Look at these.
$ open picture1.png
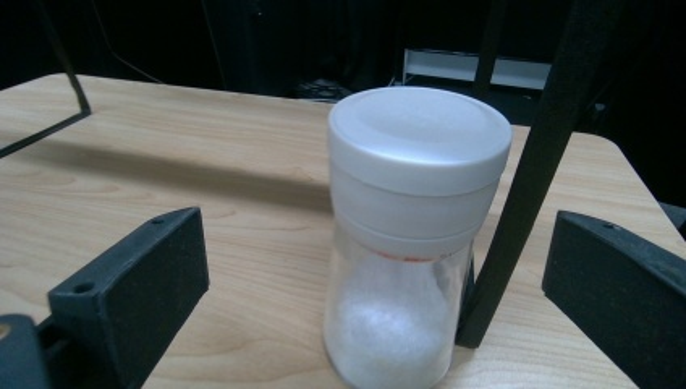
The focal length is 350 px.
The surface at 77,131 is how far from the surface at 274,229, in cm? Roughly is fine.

Estimated: 21 centimetres.

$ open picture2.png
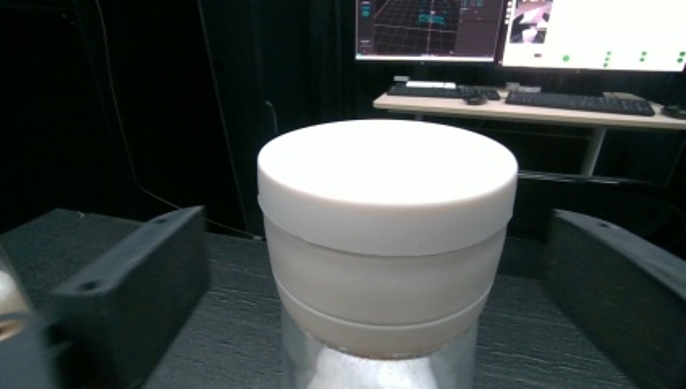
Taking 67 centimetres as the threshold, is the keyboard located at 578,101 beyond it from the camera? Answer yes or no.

yes

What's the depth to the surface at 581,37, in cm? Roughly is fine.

Somewhere near 142 centimetres.

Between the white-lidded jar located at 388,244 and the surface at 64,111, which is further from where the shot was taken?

That's the surface at 64,111.

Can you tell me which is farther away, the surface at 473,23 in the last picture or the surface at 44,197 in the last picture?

The surface at 473,23 in the last picture is the more distant one.

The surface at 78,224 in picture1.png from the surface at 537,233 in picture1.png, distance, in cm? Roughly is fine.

Estimated: 26 centimetres.

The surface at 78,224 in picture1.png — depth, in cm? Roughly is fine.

I'd estimate 19 centimetres.

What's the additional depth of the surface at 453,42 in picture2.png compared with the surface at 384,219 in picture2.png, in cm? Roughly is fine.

By about 158 centimetres.

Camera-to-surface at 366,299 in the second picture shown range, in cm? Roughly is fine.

Maybe 7 centimetres.

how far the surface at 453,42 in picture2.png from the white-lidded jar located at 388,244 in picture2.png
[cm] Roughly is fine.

The distance is about 180 centimetres.

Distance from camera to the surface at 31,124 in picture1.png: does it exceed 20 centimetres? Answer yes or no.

yes

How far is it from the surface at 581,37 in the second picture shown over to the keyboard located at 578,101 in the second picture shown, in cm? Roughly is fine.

My estimate is 32 centimetres.

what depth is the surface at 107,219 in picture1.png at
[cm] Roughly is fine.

Roughly 20 centimetres from the viewpoint.

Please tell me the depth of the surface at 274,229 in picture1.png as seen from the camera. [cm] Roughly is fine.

Approximately 20 centimetres.

